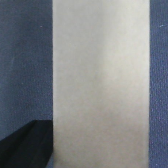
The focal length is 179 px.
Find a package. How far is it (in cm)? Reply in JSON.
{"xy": [100, 88], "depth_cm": 9.2}
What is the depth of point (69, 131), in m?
0.093
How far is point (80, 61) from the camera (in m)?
0.094
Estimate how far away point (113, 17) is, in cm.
9.5
